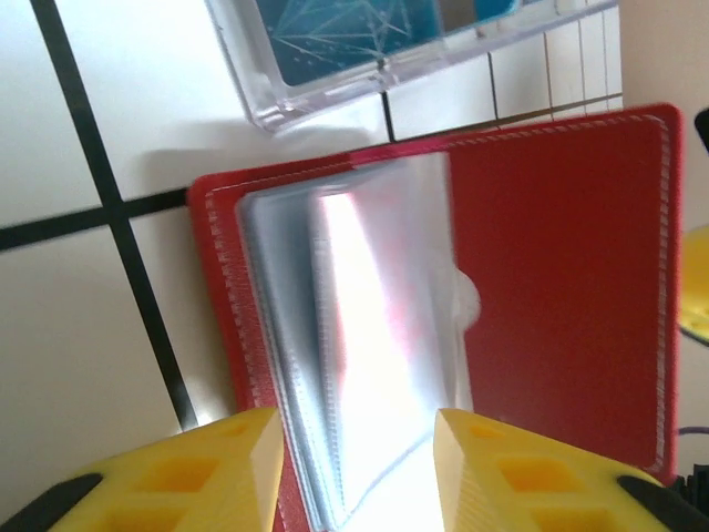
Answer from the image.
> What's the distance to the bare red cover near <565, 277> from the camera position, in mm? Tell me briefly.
Measured from the camera, the bare red cover near <565, 277> is 132 millimetres away.
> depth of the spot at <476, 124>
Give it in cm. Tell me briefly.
From the lens, the spot at <476, 124> is about 21.1 centimetres away.
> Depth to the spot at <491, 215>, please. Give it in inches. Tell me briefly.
From the lens, the spot at <491, 215> is about 5.6 inches away.
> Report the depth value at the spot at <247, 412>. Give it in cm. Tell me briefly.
Along the camera's viewing axis, the spot at <247, 412> is 8.7 centimetres out.
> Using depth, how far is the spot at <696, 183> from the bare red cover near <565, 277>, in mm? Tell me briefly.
The spot at <696, 183> and the bare red cover near <565, 277> are 557 millimetres apart.
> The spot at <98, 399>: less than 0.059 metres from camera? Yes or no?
No
